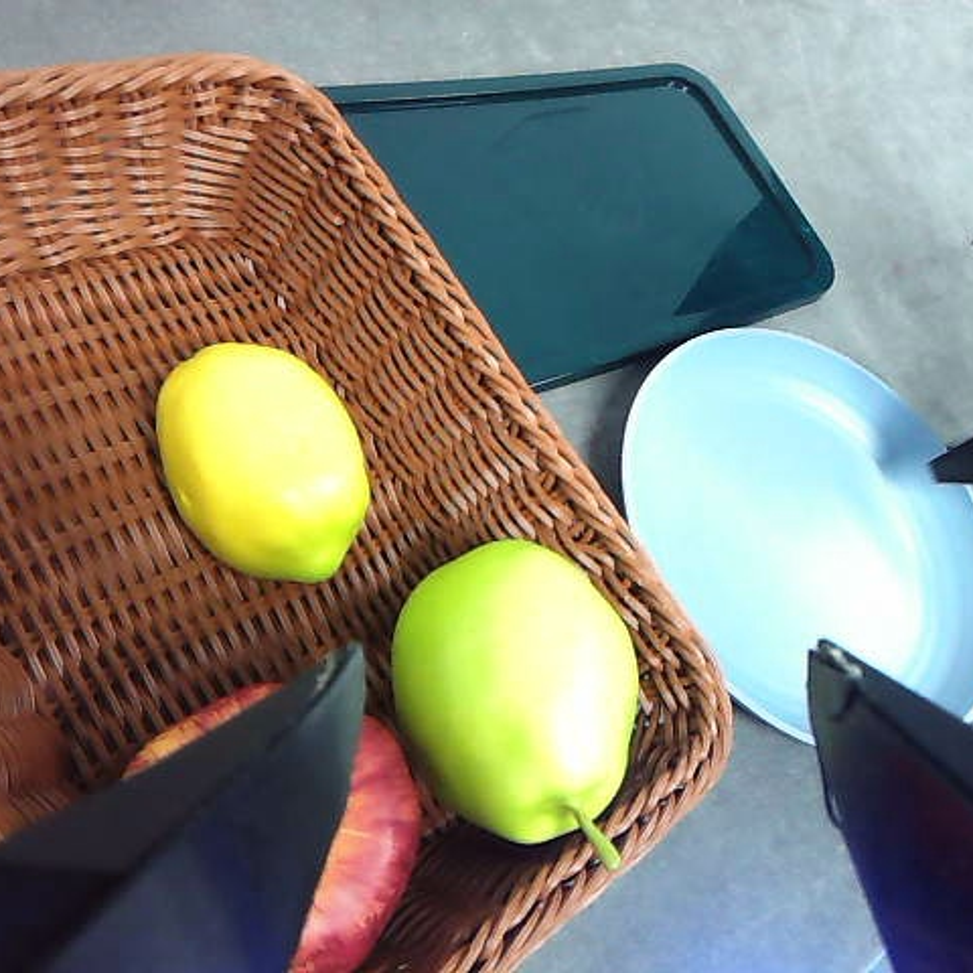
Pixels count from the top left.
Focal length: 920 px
For a grab at the centre of this view, which way should the robot correct to get the basket near (134, 213), right or left?
[A] right
[B] left
Answer: [B]
Suppose the gripper grabbed at its current spot and missed the lemon; from the camera's view, was the miss to the left or right of the lemon?
[A] left
[B] right
Answer: [B]
If the robot grabbed at the view's centre and missed the lemon, which way should the next attempt move, right or left?
[A] left
[B] right
Answer: [A]
Starting at the camera, which would the arm touch after the shorter straight move, the lemon or the red apple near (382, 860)?
[A] the red apple
[B] the lemon
Answer: [A]
A gripper starting at the camera moves straight at a fixed speed. Which of the lemon or the red apple takes less time to reach?
[A] the lemon
[B] the red apple
Answer: [B]
If the image were displayed upside down on a monitor, which of the red apple or the lemon would a viewer see further down the screen?
[A] the red apple
[B] the lemon
Answer: [B]
